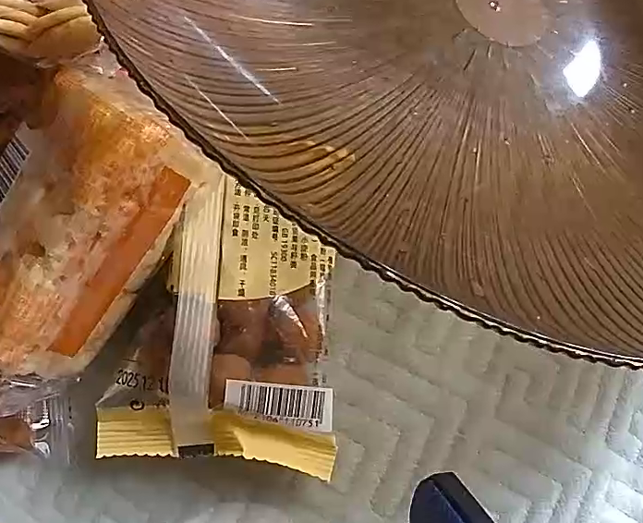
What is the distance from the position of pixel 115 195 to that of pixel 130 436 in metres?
0.064

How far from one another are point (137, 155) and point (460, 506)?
0.329 ft

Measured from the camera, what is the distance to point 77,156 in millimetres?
124

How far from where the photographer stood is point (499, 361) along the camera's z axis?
0.162 metres

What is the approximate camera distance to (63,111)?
0.413 feet

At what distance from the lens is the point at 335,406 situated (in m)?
0.158

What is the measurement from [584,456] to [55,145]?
0.173 metres

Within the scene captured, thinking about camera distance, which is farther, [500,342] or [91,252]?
[500,342]

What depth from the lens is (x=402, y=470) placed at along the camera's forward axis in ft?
0.507

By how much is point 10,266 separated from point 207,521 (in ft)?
0.293

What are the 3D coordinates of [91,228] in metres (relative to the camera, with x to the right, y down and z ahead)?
(-0.052, -0.008, 0.124)

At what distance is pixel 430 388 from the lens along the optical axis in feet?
0.525

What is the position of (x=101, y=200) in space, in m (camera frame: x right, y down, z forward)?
(-0.050, -0.014, 0.123)

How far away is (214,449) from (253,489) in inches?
0.88

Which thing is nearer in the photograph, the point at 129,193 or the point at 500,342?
the point at 129,193

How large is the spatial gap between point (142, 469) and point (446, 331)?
0.318ft

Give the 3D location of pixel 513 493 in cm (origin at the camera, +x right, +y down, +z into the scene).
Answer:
(6.1, 6.5, 15.3)

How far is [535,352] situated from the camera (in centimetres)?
16.2

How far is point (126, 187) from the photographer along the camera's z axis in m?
0.124

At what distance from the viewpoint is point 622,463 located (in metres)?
0.156

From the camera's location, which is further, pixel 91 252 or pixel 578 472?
pixel 578 472
